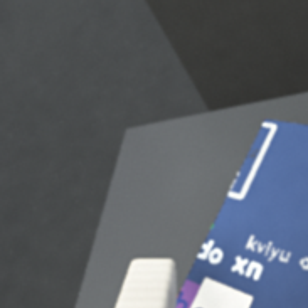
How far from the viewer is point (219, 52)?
406 millimetres

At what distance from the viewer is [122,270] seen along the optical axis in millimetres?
222

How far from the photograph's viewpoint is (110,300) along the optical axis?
215mm

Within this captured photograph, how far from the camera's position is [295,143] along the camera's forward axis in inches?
5.37

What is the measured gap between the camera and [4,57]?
6.979 feet

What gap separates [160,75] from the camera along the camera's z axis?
4.698ft

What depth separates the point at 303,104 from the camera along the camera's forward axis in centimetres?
22.6

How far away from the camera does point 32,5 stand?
2410mm
